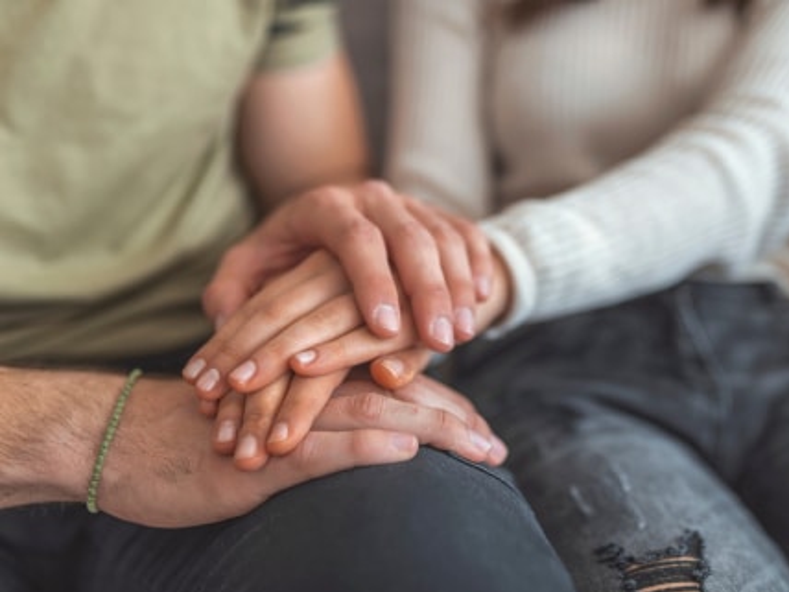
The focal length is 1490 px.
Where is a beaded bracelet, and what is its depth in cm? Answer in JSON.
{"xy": [109, 439], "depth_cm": 65.4}
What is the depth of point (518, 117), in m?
0.911
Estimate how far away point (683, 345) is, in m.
0.823
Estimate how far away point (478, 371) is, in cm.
85.9
